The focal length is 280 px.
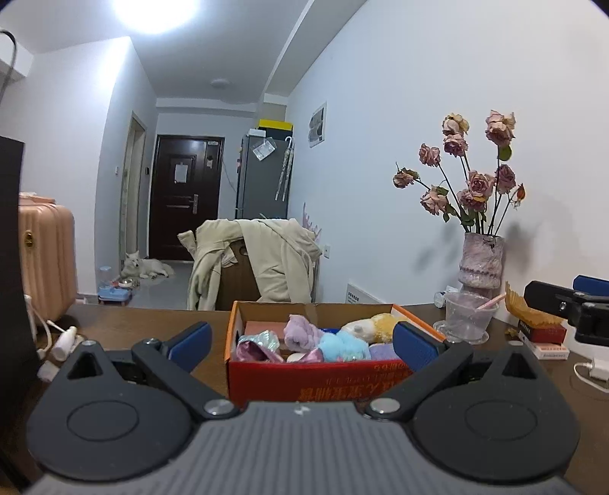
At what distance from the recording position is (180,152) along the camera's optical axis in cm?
415.3

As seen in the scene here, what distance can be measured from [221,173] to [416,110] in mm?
3891

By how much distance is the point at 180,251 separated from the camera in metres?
4.39

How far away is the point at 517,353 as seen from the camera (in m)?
0.07

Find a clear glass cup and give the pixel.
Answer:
[468,318]

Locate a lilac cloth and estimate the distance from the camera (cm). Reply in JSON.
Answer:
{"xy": [381, 350], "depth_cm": 40.5}

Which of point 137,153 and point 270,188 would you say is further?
point 137,153

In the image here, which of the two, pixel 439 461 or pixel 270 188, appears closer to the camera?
pixel 439 461

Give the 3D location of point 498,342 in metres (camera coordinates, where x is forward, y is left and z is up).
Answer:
(0.526, -0.456, -0.205)

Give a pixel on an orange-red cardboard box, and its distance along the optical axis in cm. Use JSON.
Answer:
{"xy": [316, 375], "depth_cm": 31.8}

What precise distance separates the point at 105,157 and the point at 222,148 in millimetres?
2413

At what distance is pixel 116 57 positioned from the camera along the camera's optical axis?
1.84m

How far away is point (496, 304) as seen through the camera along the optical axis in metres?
0.55

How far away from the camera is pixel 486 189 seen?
22.65 inches

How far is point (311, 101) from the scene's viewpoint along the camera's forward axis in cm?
246.3

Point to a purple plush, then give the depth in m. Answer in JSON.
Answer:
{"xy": [301, 331], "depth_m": 0.416}

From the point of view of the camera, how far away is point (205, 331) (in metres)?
0.13

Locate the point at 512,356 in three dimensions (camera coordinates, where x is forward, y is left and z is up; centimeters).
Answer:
(7.5, -7.4, -3.6)

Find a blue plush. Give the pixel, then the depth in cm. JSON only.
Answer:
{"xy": [345, 345], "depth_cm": 39.3}

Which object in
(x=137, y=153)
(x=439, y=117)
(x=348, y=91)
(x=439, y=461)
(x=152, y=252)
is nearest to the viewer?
(x=439, y=461)

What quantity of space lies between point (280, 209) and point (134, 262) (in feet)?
6.61

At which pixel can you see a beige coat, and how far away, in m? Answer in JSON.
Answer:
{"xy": [263, 263], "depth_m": 1.155}

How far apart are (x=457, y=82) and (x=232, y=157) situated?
4125mm
